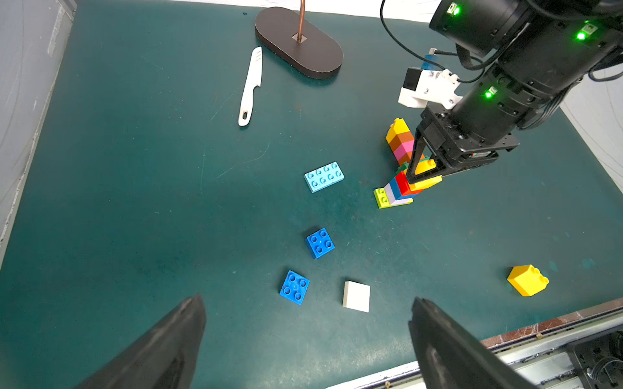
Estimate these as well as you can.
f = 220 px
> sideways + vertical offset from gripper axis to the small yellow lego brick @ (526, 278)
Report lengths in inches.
Shift 13.5 inches right and 7.3 inches down.
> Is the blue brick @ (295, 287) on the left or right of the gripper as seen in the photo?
Left!
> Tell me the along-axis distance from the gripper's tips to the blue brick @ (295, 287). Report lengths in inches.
The blue brick @ (295, 287): 5.8 inches.
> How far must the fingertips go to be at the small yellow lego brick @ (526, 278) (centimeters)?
My estimate: 43.1 centimeters.
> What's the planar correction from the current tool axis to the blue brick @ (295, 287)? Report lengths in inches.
It's 0.7 inches left and 6.3 inches down.
